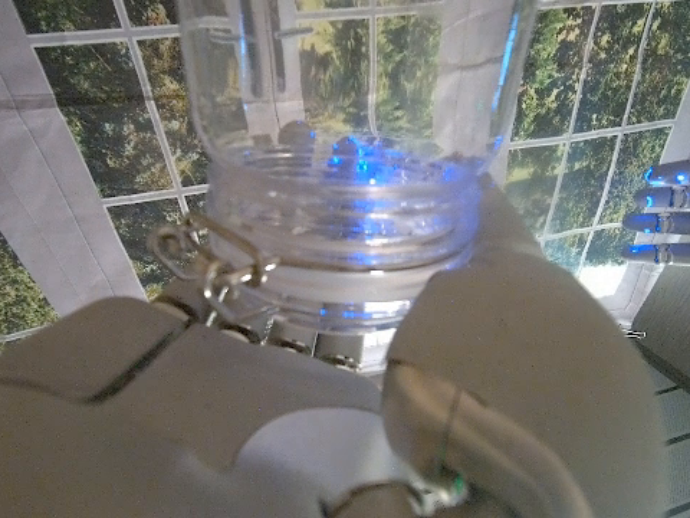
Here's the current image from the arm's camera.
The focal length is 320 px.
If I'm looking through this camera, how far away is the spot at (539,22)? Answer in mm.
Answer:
541 mm
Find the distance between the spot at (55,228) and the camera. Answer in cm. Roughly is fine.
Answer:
50 cm
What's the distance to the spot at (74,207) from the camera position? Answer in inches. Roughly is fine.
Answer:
19 in
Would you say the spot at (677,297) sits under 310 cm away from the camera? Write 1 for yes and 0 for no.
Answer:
1
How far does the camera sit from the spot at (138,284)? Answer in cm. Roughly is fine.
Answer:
57 cm
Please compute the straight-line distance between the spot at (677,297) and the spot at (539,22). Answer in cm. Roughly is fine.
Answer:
202 cm
